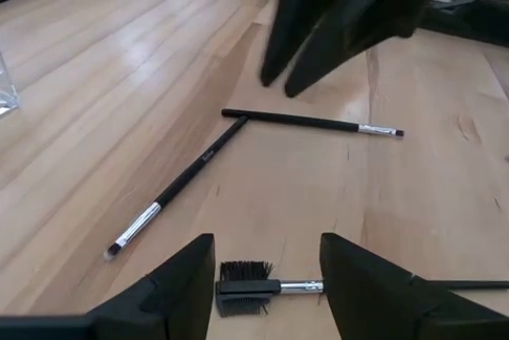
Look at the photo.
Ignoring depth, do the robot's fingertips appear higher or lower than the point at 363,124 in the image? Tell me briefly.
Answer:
In the image, the robot's fingertips appear lower than the point at 363,124.
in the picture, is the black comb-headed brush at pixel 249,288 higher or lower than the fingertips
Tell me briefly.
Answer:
The black comb-headed brush at pixel 249,288 is lower in the picture.
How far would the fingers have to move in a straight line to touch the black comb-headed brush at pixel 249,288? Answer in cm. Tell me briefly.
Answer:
Around 5.4 cm to the black comb-headed brush at pixel 249,288.
